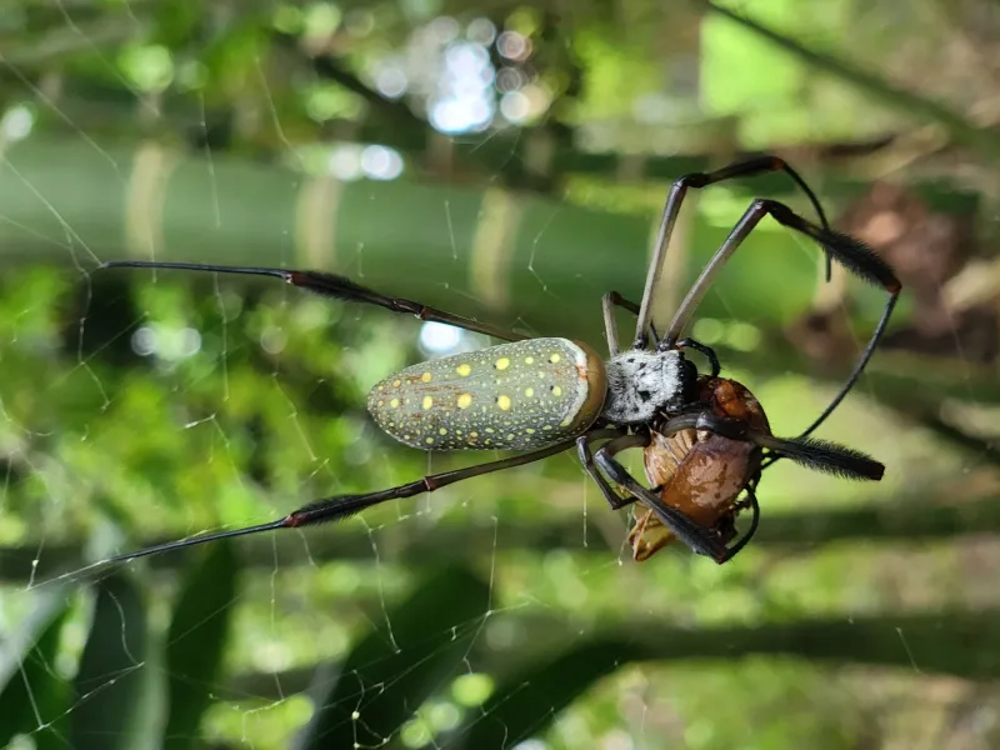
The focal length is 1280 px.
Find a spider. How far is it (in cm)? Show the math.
Location: (595, 393)
Opposite edges: (120, 555), (870, 355)
Apparent span = √((870 − 120)² + (555 − 355)²) = 776 px
Actual span ≈ 8.3 cm
Distance = focal length × actual span ÷ apparent span = 1280 × 8.3 ÷ 776 = 13.7 cm
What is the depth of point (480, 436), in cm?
13.7
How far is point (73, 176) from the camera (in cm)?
15.2
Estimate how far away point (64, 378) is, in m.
0.188
